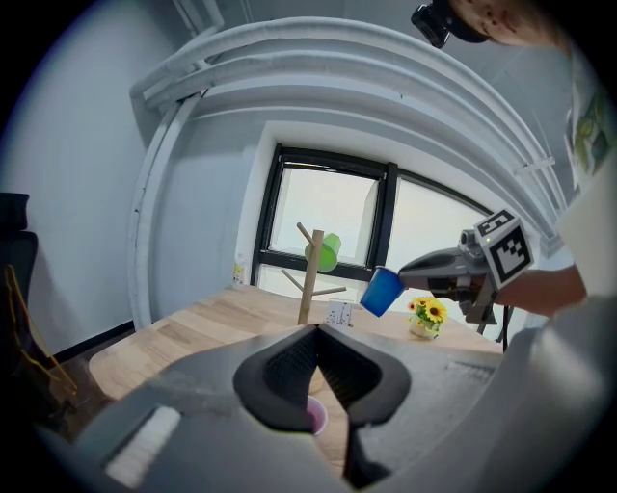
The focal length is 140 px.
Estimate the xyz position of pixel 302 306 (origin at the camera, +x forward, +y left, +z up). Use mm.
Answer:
(278, 20, -113)

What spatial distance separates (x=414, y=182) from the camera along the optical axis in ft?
3.34

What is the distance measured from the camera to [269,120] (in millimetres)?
741

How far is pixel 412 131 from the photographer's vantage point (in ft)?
2.31

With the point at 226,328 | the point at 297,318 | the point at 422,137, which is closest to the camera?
the point at 226,328

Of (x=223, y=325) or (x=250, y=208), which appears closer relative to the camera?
(x=223, y=325)

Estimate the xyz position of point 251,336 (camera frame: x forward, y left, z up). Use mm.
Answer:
(393, 189, -268)

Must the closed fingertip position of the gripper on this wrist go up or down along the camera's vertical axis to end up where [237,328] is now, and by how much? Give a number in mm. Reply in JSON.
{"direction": "down", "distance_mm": 205}

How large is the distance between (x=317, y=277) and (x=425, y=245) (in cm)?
95.6

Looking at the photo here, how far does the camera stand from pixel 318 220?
111.5 cm

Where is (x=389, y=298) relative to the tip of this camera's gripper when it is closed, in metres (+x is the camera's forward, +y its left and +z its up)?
(0.115, -0.125, -0.030)

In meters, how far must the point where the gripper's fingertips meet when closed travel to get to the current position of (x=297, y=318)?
0.51

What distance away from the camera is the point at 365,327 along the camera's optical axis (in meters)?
0.55

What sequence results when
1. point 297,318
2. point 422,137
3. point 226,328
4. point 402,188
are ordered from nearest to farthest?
point 226,328 → point 297,318 → point 422,137 → point 402,188

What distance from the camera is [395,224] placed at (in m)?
1.05

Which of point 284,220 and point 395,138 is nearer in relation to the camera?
point 395,138

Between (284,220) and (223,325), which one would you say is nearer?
(223,325)

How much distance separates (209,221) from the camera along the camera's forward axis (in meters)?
0.79

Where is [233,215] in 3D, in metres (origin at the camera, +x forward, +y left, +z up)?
(0.768, 0.452, 0.204)

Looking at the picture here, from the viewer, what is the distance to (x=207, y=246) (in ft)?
2.62

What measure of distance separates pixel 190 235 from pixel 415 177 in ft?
5.79

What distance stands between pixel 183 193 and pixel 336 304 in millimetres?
1217

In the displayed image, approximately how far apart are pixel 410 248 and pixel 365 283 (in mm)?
469

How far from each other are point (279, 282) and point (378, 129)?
1.30 m

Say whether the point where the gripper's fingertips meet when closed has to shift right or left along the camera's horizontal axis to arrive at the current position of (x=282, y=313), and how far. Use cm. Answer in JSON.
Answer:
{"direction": "left", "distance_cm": 13.1}

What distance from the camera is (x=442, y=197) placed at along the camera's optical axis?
101.7 cm

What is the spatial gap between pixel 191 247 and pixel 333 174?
1172 mm
